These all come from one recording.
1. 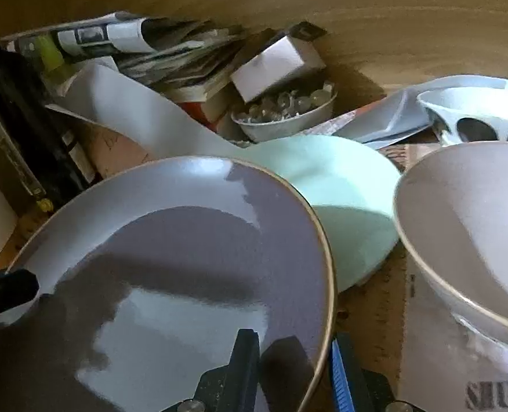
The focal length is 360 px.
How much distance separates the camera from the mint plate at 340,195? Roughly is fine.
Somewhere near 26 cm.
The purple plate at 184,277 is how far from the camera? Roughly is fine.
The camera is 19 cm from the purple plate at 184,277.
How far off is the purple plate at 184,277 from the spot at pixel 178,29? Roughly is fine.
It comes to 28 cm.
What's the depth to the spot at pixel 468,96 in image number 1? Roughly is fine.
I'd estimate 30 cm.
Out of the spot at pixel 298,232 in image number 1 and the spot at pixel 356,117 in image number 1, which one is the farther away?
It's the spot at pixel 356,117 in image number 1.
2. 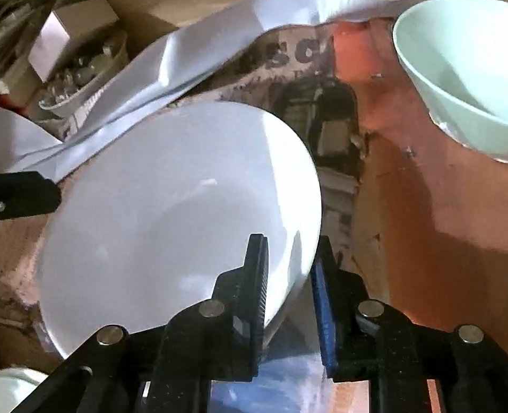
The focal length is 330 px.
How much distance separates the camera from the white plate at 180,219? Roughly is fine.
About 18 cm.
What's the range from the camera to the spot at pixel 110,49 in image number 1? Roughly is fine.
Close to 31 cm.
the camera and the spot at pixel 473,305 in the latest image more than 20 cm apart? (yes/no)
No
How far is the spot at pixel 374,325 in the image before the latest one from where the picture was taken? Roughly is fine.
About 17 cm.
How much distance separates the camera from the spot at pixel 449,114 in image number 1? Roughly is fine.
It's roughly 23 cm from the lens.
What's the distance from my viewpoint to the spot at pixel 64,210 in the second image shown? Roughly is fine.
That's 16 cm.
